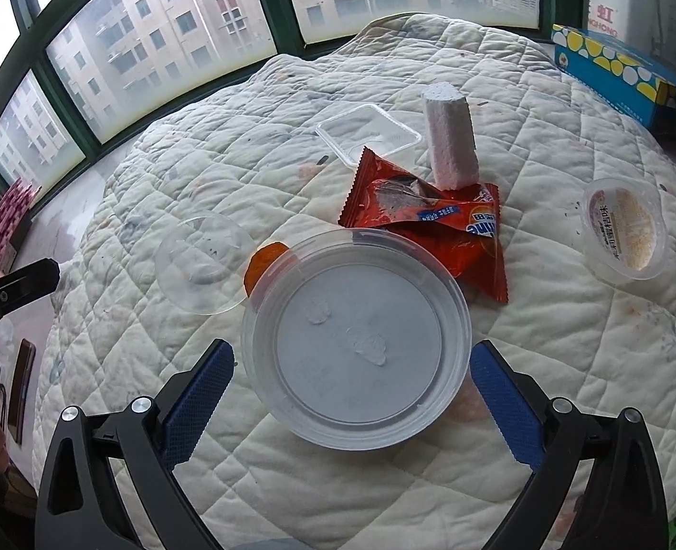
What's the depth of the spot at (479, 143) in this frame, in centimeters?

21.0 centimetres.

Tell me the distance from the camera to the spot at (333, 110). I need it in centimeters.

29.6 centimetres.

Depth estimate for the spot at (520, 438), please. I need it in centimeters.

6.3 centimetres.

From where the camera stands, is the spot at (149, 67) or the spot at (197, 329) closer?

The spot at (197, 329).

